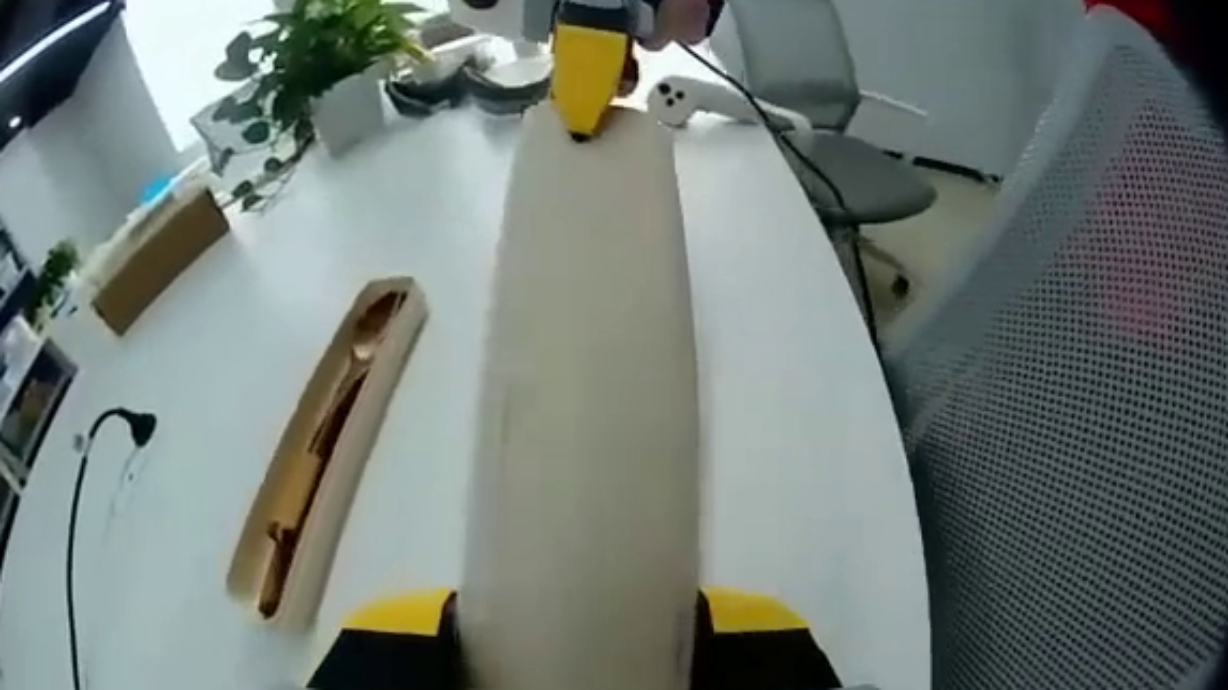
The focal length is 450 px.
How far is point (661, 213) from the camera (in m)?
0.123
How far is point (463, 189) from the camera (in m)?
0.420
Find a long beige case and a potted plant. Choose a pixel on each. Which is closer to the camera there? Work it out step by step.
Long beige case: at (579, 566), depth ≈ 8.8 cm
Potted plant: at (303, 46), depth ≈ 48.6 cm
Depths: 8.8 < 48.6
Closer: long beige case
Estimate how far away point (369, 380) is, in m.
0.241
